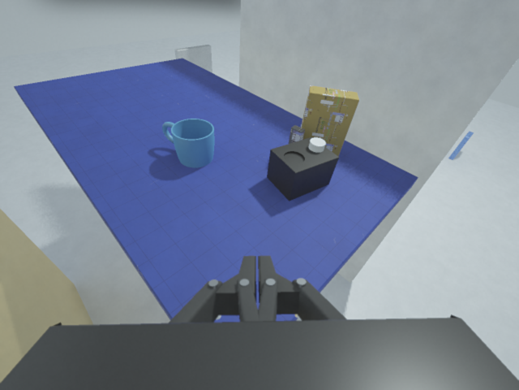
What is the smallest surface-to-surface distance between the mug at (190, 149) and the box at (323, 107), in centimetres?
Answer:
17.8 cm.
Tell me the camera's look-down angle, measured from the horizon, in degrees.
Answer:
44 deg.
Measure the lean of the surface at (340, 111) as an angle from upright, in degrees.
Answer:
0 deg.
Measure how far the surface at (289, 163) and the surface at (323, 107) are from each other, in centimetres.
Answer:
15.2 cm.
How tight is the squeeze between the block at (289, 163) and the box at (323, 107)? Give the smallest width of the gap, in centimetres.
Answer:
3.9 cm.
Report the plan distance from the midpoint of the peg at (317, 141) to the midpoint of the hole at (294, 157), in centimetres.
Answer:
5.5 cm.
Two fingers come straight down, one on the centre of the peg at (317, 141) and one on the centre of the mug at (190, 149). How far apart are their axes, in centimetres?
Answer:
23.0 cm.
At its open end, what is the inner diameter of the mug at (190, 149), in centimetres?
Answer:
7.3 cm.
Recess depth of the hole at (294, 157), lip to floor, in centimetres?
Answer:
0.4 cm.
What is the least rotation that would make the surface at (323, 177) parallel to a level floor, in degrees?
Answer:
90 deg.
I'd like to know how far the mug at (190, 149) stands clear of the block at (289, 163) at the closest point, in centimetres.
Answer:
11.3 cm.
